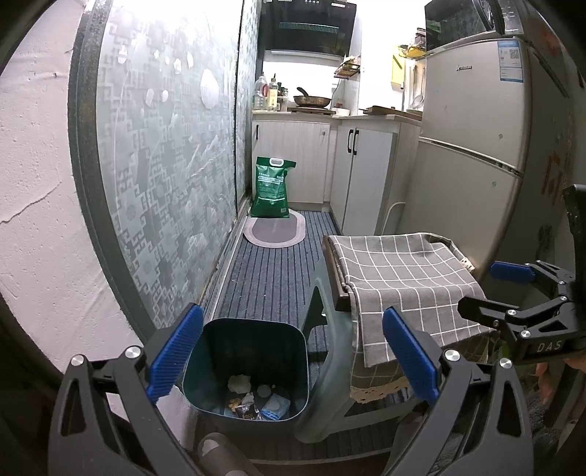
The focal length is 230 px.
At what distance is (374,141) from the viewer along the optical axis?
0.794 metres

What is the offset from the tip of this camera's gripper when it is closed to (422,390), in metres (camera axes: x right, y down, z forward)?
(0.051, 0.022, -0.069)

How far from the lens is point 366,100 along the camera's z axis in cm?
128.0

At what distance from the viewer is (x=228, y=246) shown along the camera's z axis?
1034 mm

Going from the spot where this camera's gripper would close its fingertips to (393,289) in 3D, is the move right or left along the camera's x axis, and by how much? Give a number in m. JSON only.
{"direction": "right", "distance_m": 0.147}

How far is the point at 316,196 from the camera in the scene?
5.482 ft

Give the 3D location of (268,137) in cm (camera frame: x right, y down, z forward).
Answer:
(-15.2, -72.6, 142.6)

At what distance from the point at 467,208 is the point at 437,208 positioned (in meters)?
0.127

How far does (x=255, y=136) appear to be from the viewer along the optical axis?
1418 mm

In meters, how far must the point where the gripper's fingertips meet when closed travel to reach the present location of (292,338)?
0.378

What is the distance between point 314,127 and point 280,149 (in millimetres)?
281

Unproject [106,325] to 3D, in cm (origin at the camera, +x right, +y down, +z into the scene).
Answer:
(-23.5, 10.5, 20.0)

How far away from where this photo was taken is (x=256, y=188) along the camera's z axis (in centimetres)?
150.9

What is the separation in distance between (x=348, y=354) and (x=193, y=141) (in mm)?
629

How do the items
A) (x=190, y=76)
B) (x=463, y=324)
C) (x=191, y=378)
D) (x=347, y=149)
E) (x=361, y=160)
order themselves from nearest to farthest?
(x=463, y=324) < (x=191, y=378) < (x=190, y=76) < (x=361, y=160) < (x=347, y=149)

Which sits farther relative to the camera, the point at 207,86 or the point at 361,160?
the point at 361,160

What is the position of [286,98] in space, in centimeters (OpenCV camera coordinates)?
(-3.4, -109.0, 145.6)

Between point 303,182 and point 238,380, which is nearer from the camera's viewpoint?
point 238,380

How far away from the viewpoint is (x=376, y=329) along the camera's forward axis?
0.257 m

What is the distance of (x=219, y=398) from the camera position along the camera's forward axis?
1.589ft

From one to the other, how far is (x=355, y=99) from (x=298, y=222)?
1.025 m

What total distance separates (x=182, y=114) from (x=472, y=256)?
2.477 feet

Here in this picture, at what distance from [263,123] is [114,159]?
1.325 meters

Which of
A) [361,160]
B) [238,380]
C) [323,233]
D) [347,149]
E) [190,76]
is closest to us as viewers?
[190,76]

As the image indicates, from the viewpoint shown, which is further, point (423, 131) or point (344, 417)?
point (423, 131)

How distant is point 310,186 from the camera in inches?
64.02

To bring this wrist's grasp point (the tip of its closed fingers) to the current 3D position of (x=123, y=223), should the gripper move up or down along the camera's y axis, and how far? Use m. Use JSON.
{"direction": "up", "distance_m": 0.067}
